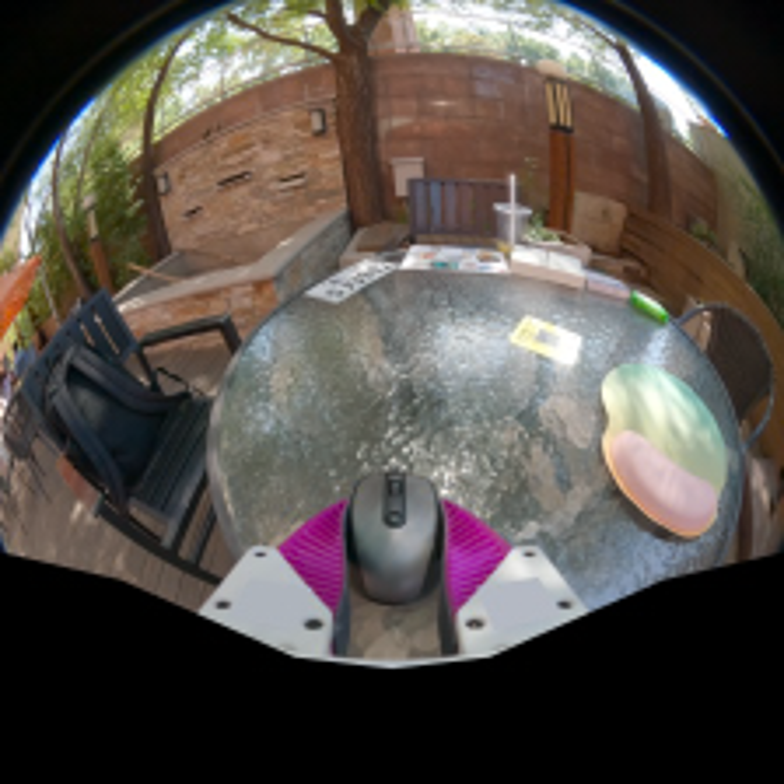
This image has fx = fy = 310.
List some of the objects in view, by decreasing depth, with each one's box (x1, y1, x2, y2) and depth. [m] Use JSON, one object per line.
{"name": "clear plastic cup", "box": [494, 203, 532, 256], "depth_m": 0.555}
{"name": "black and white paper", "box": [304, 259, 399, 304], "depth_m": 0.519}
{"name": "yellow card", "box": [511, 315, 581, 364], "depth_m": 0.354}

